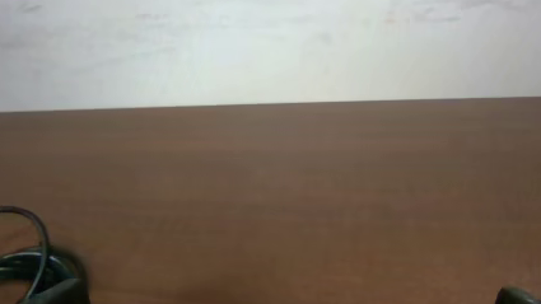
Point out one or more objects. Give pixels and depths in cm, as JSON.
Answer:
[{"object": "pale wall", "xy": [298, 9], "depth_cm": 57.0}]

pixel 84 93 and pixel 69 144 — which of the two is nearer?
pixel 69 144

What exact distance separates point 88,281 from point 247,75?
378mm

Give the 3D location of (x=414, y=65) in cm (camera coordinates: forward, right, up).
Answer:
(57.0, 20.2, 12.1)

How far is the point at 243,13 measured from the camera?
59.0 centimetres

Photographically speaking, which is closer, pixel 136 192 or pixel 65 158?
pixel 136 192

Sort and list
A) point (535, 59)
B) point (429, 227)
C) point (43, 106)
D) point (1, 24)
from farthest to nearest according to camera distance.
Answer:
point (43, 106) → point (1, 24) → point (535, 59) → point (429, 227)

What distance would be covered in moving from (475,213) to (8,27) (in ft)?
2.405

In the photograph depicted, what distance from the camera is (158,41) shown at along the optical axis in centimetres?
64.0

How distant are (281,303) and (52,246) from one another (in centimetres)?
24.2

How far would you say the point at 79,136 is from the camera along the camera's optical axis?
2.073 feet

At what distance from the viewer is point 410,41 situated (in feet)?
1.822

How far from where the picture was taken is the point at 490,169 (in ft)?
1.375

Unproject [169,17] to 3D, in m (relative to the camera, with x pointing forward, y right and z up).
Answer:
(0.618, -0.146, 0.198)

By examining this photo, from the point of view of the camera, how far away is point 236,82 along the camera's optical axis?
64.4cm

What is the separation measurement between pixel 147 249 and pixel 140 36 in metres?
0.381

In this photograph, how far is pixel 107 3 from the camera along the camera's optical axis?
63.0cm

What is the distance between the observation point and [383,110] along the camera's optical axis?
0.576 m
